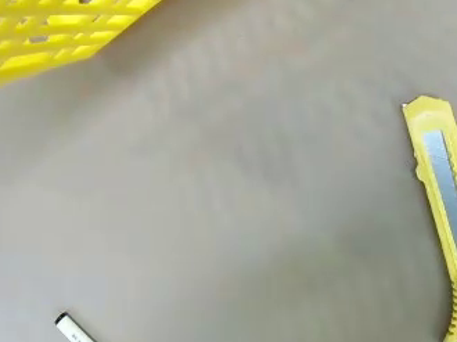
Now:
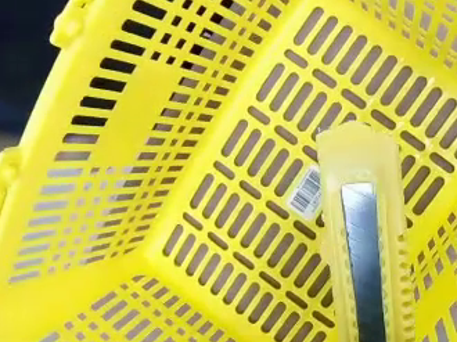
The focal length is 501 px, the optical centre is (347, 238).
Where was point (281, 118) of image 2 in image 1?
out of view
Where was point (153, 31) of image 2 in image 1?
out of view
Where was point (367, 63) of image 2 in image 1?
out of view
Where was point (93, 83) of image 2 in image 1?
out of view
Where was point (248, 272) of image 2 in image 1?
out of view
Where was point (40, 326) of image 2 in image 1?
out of view
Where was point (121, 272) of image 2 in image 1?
out of view
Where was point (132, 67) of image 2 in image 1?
out of view
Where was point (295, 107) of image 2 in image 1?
out of view
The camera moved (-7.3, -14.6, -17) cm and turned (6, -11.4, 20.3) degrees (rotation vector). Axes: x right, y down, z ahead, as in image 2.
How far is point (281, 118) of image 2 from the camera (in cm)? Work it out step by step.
Same point in image 1: out of view, so can't triangulate
Depth by eye ≈ 38.2 cm
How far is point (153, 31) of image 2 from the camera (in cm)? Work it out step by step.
Same point in image 1: out of view, so can't triangulate
Depth by eye ≈ 25.6 cm
